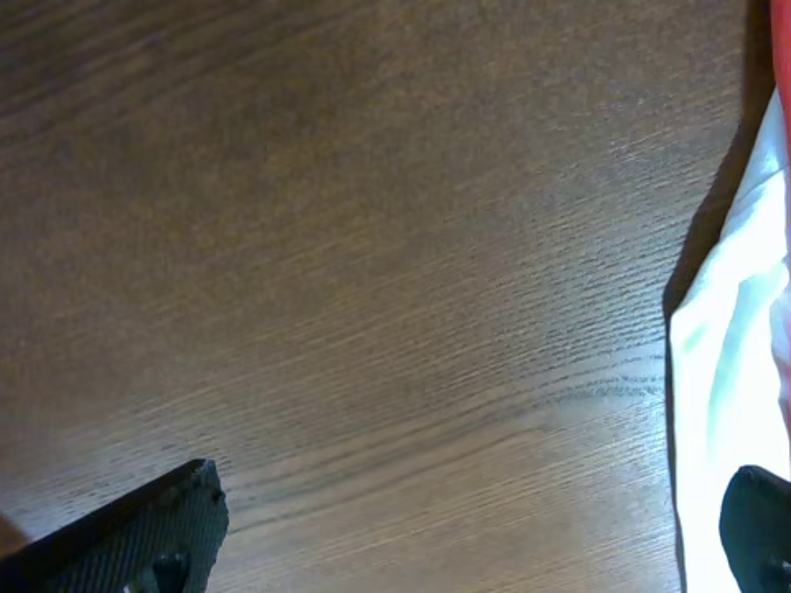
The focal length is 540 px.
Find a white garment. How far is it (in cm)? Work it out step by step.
Position in the image: (732, 318)
Edges: (669, 340), (788, 343)
Size in pixels = sqrt((788 - 669)^2 + (343 - 340)^2) = 119 px
Actual size ≈ 4.6 cm
Distance = focal length * actual size / size in pixels = 540 * 4.6 / 119 = 20.9 cm
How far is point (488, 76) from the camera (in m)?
0.186
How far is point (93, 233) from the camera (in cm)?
19.8
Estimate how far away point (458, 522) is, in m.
0.242
